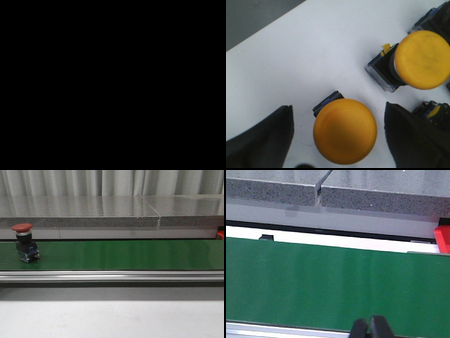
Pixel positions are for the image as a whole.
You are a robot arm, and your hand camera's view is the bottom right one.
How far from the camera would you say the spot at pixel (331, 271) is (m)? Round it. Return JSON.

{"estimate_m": 0.33}

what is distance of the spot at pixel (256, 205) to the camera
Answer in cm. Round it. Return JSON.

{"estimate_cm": 58}

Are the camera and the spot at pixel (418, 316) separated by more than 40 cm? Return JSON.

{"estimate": false}

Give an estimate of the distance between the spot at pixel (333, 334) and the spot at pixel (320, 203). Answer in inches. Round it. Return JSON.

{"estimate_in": 13}

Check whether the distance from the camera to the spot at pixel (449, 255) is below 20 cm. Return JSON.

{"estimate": false}

